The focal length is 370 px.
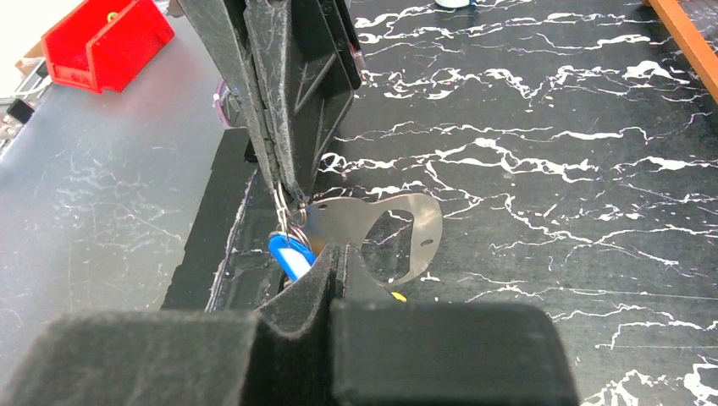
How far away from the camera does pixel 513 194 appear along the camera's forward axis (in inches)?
13.76

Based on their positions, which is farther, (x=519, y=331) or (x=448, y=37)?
(x=448, y=37)

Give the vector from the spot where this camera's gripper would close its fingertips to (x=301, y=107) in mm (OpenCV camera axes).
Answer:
(-17, -60, 6)

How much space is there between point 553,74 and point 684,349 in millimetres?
298

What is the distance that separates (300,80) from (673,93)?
1.341 ft

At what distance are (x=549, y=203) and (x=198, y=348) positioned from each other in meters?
0.361

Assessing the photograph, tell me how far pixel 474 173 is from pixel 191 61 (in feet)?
1.563

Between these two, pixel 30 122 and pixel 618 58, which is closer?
pixel 618 58

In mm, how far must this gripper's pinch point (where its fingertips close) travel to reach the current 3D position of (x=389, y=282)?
191

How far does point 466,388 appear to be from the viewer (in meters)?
0.029

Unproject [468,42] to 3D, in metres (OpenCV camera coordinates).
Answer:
(0.140, -0.211, 0.470)

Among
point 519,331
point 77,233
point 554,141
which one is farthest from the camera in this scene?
point 77,233

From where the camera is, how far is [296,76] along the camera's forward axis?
161 mm

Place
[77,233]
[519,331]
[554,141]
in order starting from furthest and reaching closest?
[77,233] > [554,141] > [519,331]

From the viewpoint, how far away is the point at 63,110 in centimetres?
58.2

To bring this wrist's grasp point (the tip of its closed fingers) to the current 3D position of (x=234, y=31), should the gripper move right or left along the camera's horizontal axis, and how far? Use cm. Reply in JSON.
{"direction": "left", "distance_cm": 4.2}

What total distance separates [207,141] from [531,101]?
1.287 feet

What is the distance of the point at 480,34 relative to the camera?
1.555 ft

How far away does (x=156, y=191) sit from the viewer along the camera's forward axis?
445 mm

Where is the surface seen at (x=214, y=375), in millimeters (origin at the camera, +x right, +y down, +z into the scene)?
(-12, 14, 30)

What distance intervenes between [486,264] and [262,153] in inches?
9.49

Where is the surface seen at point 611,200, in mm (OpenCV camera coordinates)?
(227, -6, 328)

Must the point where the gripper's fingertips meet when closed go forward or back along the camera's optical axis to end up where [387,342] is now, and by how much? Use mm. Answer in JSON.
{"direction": "back", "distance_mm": 118}

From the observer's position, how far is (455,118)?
0.410 metres

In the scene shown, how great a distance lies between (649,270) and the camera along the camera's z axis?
0.292 meters

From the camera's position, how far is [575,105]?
38.7 cm
